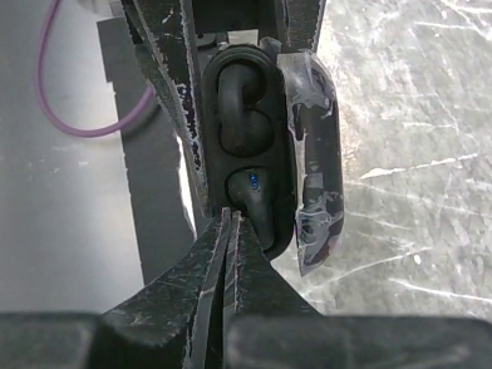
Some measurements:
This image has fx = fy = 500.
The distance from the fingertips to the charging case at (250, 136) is 2.8 cm.
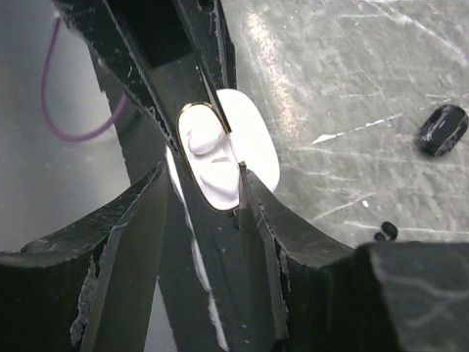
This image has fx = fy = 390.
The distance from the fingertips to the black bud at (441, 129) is 38.0 cm.
